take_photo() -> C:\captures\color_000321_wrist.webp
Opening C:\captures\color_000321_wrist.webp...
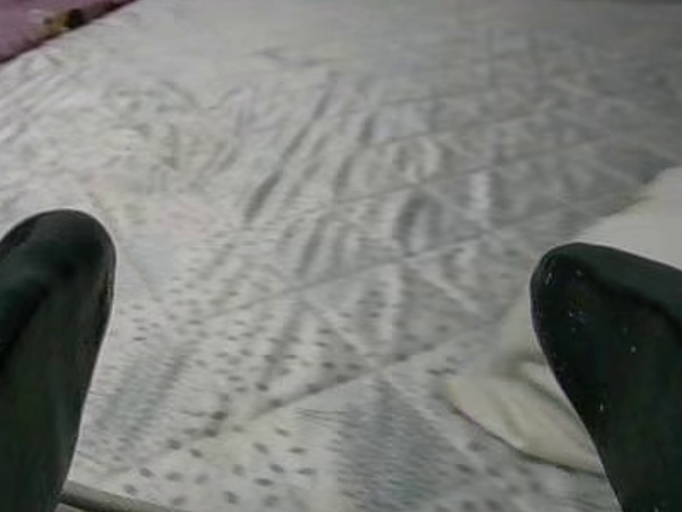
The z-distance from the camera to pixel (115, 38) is 1.134 m.
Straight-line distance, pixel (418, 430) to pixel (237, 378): 0.121 m.
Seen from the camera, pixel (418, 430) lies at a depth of 0.430 m.
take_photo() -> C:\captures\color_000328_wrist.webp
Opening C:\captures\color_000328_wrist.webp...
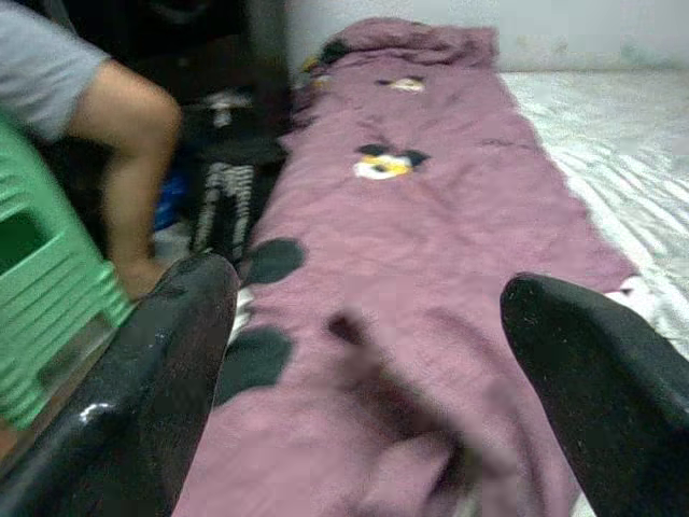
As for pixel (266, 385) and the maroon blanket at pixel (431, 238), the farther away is the maroon blanket at pixel (431, 238).
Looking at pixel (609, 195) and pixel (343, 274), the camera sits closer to pixel (343, 274).
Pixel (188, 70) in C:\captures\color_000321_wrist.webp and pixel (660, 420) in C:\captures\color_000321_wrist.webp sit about 0.984 m from each other.
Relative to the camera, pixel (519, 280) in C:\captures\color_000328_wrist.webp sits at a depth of 0.098 m.
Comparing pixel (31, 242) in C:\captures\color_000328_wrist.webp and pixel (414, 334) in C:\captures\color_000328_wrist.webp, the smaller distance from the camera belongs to pixel (414, 334) in C:\captures\color_000328_wrist.webp.
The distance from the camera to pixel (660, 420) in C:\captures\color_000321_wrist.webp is 0.078 m.
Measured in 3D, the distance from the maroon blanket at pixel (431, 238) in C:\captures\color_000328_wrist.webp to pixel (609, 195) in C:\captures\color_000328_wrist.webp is 0.324 m.
